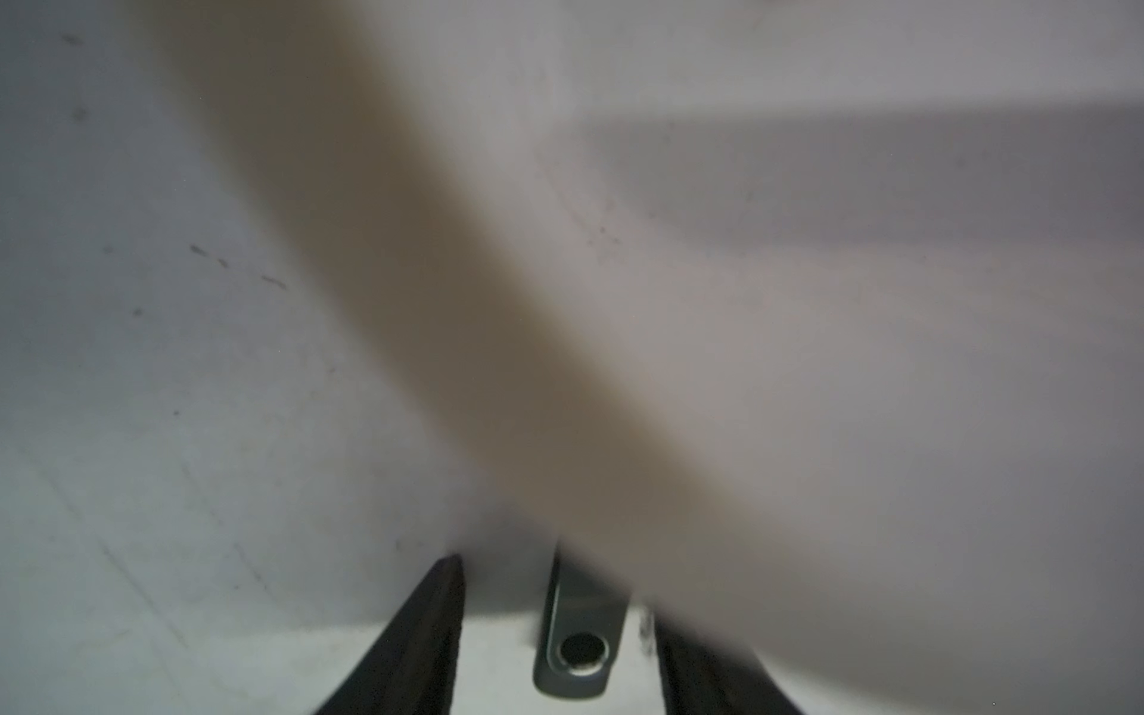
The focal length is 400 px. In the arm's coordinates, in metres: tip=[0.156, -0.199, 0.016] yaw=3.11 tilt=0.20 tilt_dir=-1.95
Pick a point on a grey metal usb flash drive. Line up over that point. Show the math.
Grey metal usb flash drive: at (575, 650)
Going straight down, the gripper lands at: (566, 579)
Gap right in the image ≈ 0.001 m
Gap up in the image ≈ -0.015 m
Image right, in the arm's axes = (cos(yaw), sin(yaw)) = (cos(3.11), sin(3.11)) = (-1.000, 0.032)
Image up, in the arm's axes = (-sin(yaw), cos(yaw)) = (-0.032, -1.000)
Move = gap right * image right + gap up * image up = 0.001 * (-1.000, 0.032) + (-0.015) * (-0.032, -1.000) = (-0.001, 0.015) m
Goal = tip + move = (0.156, -0.199) + (-0.001, 0.015) = (0.155, -0.184) m
Length of the move = sqrt((-0.001)^2 + 0.015^2) = 0.015 m
Lined up before the move (within 0.02 m)? 0.015 < 0.02, so yes
